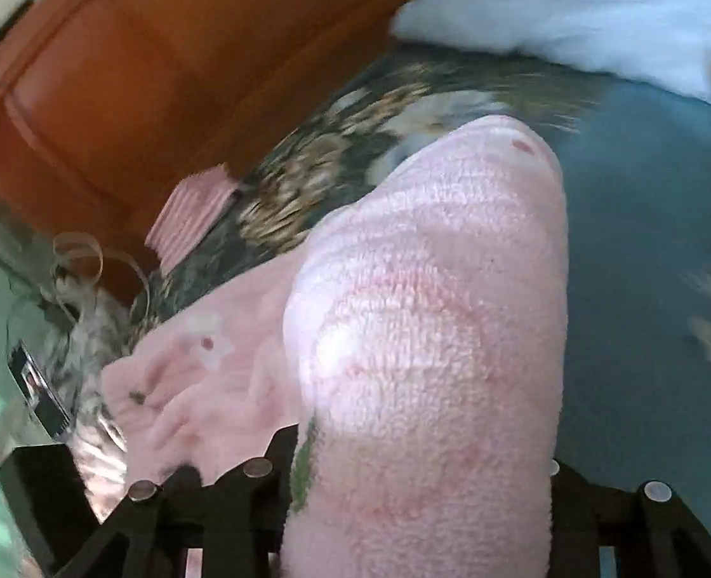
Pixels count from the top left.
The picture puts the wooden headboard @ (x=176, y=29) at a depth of 52.1 centimeters.
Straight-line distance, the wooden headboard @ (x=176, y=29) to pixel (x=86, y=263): 46.4 centimeters.
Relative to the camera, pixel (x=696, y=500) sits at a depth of 13.9 centimeters.
